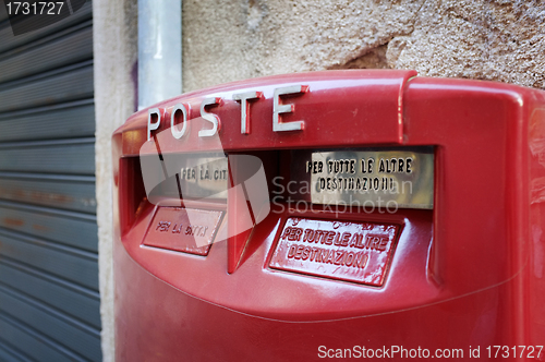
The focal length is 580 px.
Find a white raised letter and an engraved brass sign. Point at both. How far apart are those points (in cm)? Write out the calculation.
White raised letter: at (286, 108), depth ~ 62.0 cm
Engraved brass sign: at (372, 178), depth ~ 65.9 cm
Difference in the image plane ~ 12.3 cm
Depth difference = 65.9 - 62.0 = 3.9 cm
Total distance = sqrt(difference in the image plane**2 + depth difference**2) = sqrt(12.3**2 + 3.9**2) = 12.9 cm
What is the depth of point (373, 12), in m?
0.954
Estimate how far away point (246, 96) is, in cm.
64.9
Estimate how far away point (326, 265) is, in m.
0.636
